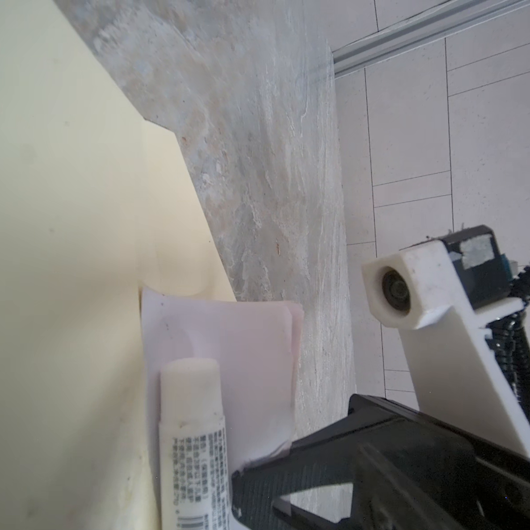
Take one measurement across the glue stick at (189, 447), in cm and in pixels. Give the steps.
Physical span ≈ 2.4 cm
Edges: (159, 448), (226, 446)
Apparent span = √((226 - 159)² + (448 - 446)²) = 67 px
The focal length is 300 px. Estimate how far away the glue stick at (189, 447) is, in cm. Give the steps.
Distance from the camera = focal length · physical span / apparent span = 300 · 2.4 / 67 = 10.7 cm
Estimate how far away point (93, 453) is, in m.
0.090
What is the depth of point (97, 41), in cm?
10.6
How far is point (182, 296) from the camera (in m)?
0.132
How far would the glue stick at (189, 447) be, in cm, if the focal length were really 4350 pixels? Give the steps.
Distance from the camera = focal length · physical span / apparent span = 4350 · 2.4 / 67 = 155.8 cm
